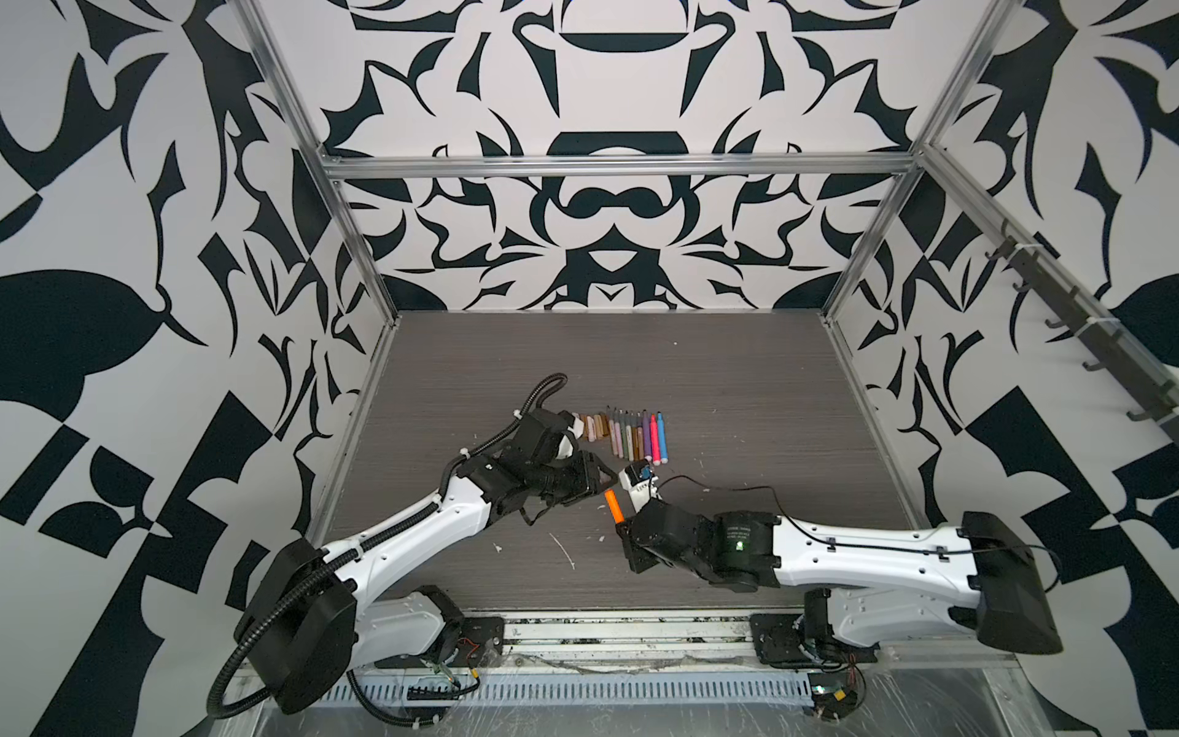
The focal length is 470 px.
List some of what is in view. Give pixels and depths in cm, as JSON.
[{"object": "white slotted cable duct", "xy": [497, 689], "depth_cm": 71.2}, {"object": "small green circuit board", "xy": [834, 703], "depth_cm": 71.1}]
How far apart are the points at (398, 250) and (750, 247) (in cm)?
85.8
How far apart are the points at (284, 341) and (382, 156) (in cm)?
41.8
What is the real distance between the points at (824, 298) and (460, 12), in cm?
105.5
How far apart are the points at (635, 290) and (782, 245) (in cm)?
37.1
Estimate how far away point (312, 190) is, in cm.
95.9
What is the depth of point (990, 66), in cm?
79.5
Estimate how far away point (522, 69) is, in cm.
82.5
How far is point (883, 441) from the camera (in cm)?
104.2
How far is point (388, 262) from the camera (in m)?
1.151
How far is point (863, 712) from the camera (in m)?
0.692
